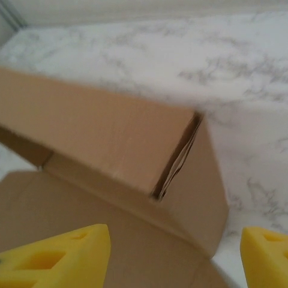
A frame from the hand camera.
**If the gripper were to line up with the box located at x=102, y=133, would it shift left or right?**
left

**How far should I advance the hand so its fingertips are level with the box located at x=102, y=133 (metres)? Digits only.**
0.055

